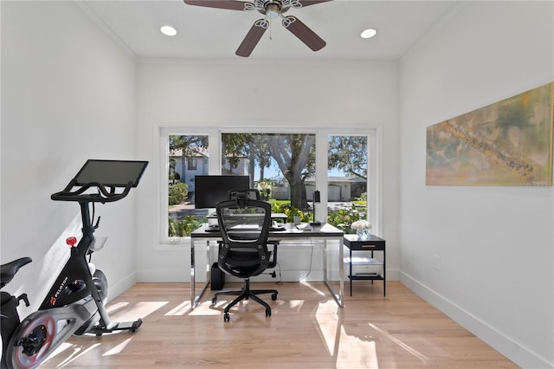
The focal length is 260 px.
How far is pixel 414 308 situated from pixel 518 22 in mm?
2553

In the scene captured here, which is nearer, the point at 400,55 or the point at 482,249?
the point at 482,249

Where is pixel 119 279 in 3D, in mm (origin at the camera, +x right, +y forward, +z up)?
(-1807, 2979, -1084)

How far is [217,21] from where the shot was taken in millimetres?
2578

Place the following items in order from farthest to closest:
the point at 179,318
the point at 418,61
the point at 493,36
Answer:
the point at 418,61 → the point at 179,318 → the point at 493,36

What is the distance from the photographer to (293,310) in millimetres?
2598

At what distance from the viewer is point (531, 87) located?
175 centimetres

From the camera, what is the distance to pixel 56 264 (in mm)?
2123

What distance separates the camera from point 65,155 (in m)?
2.23

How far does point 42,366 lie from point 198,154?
2.45 meters

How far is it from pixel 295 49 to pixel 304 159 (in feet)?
4.45

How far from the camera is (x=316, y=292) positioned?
10.0ft

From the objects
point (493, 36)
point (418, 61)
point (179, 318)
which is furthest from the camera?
point (418, 61)

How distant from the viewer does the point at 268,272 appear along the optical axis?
11.1ft

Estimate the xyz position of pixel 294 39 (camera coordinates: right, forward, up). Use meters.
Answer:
(0.20, 2.86, 1.59)

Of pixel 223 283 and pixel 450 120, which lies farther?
pixel 223 283

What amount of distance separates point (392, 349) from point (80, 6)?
3965mm

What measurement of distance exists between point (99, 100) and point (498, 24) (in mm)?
3622

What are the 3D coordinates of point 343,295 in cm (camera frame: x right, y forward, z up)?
(72, 283, -121)

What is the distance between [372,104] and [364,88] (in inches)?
9.0

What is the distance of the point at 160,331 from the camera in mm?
2238

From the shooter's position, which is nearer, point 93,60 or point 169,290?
point 93,60

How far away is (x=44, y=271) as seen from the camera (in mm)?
2016
